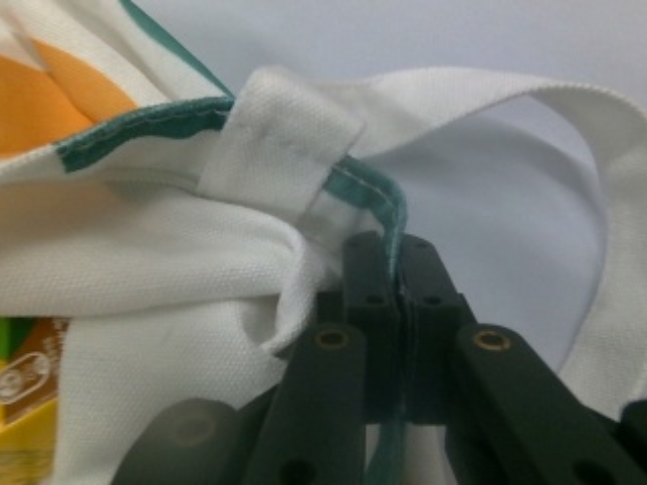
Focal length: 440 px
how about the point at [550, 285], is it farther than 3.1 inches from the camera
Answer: yes
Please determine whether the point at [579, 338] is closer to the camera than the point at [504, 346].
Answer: no
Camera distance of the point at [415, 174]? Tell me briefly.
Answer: Depth: 5.5 inches.
